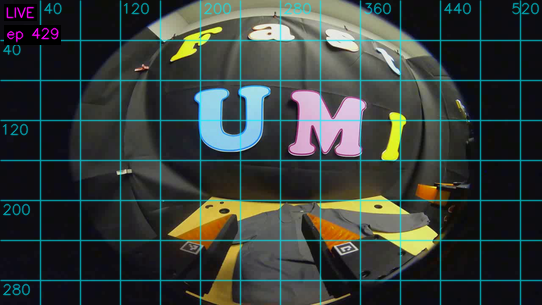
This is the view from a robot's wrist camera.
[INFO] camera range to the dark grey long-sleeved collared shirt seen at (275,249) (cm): 35.3
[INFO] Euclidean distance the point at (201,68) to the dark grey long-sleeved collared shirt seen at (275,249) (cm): 90.4
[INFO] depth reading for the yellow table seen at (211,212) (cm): 55.8
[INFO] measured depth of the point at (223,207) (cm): 62.2
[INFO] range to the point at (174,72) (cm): 44.6
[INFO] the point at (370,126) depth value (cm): 51.9
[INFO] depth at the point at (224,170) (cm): 61.9
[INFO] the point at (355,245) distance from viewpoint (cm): 6.3
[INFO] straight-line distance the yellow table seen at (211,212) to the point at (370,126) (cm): 90.3
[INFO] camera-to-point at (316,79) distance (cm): 47.7
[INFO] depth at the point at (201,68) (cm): 45.5
